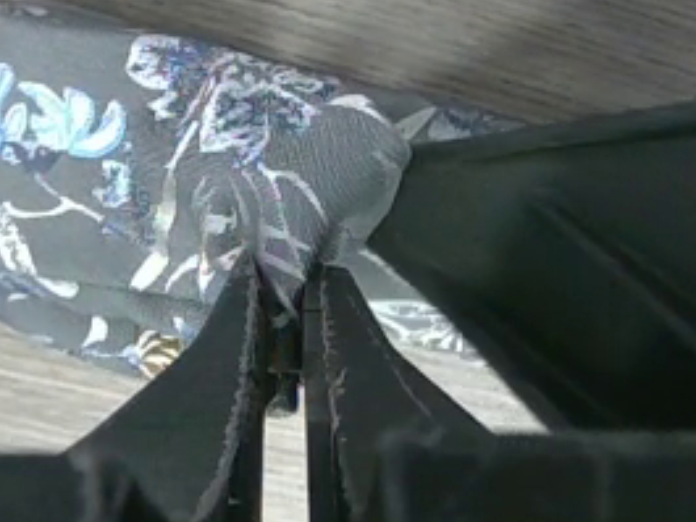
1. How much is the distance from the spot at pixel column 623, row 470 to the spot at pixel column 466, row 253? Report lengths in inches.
~5.2 in.
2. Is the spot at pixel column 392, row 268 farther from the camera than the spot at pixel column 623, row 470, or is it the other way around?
The spot at pixel column 392, row 268.
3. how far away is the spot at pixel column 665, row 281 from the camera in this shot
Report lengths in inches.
~5.9 in.
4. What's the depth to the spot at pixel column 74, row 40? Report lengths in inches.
~6.4 in.
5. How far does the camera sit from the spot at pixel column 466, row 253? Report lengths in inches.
~6.5 in.
